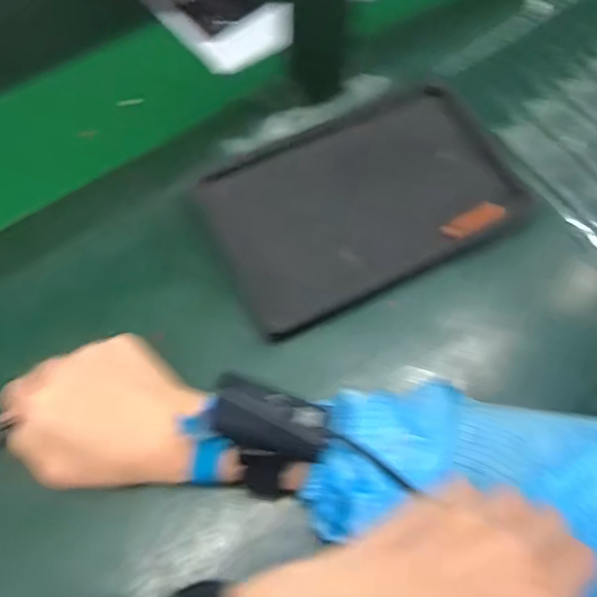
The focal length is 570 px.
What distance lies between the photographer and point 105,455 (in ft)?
1.14

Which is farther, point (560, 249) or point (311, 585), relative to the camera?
point (560, 249)

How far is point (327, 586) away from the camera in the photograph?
23.4cm

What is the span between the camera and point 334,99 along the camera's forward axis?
1.672ft

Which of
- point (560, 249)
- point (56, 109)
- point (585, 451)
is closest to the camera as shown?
point (585, 451)

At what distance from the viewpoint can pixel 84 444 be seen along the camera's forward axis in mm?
347

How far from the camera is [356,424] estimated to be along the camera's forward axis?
1.106 ft

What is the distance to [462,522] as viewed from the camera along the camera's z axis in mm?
248

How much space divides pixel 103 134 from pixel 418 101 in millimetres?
279

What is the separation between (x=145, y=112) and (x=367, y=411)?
34.9 centimetres

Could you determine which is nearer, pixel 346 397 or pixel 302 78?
pixel 346 397

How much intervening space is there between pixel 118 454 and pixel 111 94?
339 mm

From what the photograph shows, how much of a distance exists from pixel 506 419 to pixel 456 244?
0.16m

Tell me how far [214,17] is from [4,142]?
233mm

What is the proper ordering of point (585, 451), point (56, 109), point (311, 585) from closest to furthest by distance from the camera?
point (311, 585) < point (585, 451) < point (56, 109)

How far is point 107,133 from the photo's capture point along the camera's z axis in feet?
1.72

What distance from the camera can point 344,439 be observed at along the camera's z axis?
33.3 centimetres

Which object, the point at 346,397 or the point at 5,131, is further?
the point at 5,131

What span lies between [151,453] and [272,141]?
28.1 centimetres

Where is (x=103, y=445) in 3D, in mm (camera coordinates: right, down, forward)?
(-120, 90, 347)

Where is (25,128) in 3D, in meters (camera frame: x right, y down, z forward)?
(-0.241, -0.149, 0.518)

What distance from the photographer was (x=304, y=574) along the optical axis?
9.41 inches

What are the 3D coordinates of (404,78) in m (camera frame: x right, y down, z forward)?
(0.094, -0.192, 0.516)
